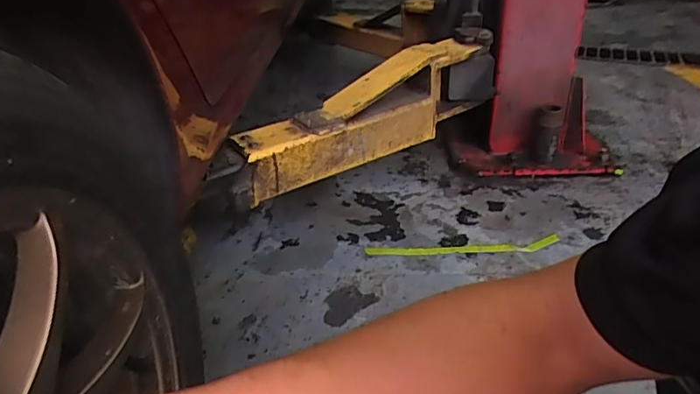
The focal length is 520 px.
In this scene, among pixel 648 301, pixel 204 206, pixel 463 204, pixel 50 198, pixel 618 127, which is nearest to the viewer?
pixel 648 301

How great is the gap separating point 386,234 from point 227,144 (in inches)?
14.23

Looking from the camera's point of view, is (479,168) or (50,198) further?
(479,168)

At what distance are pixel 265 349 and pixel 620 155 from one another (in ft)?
3.24

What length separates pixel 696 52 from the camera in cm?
190.7

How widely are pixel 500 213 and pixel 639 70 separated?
1.07 m

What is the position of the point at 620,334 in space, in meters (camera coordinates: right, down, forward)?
(0.141, 0.072, 0.268)

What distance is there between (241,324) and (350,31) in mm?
1082

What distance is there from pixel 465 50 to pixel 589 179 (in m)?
0.43

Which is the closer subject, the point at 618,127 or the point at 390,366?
the point at 390,366

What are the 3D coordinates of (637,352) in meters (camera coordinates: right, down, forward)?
(0.148, 0.080, 0.265)

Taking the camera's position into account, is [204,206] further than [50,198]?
Yes

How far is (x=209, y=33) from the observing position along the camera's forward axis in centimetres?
146.4

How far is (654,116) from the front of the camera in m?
1.47

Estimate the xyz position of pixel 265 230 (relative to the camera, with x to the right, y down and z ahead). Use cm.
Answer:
(-17.3, 6.9, 106.7)

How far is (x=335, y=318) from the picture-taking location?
85.9 cm

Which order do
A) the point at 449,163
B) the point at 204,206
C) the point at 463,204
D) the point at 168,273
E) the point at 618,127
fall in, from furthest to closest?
the point at 618,127 > the point at 449,163 > the point at 463,204 > the point at 204,206 > the point at 168,273

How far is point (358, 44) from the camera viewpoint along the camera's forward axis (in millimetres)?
1654

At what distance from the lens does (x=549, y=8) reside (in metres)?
1.10

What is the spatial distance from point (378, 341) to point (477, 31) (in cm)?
91.6

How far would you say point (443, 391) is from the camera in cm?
28.1

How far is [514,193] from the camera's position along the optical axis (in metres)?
1.15

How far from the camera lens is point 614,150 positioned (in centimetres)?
129.9
